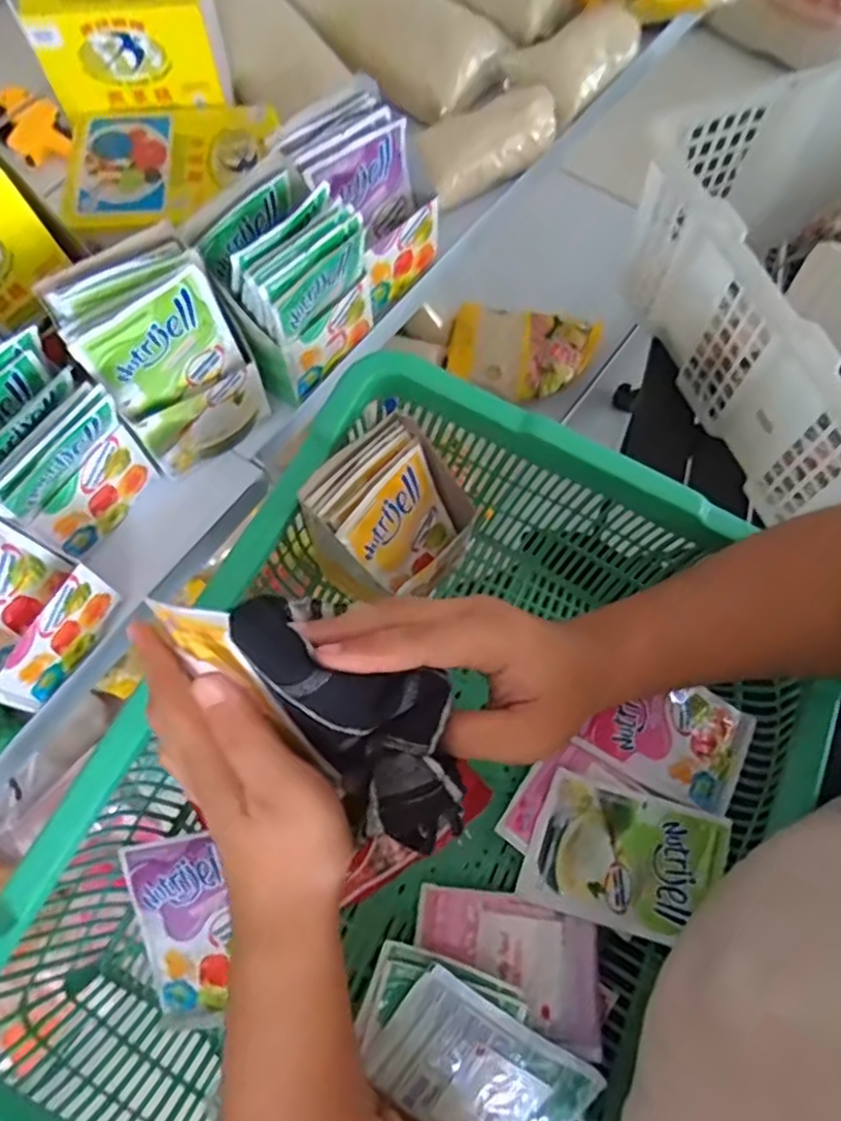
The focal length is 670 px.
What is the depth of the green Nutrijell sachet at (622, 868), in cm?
39.7
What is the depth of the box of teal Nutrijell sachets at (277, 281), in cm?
43.3
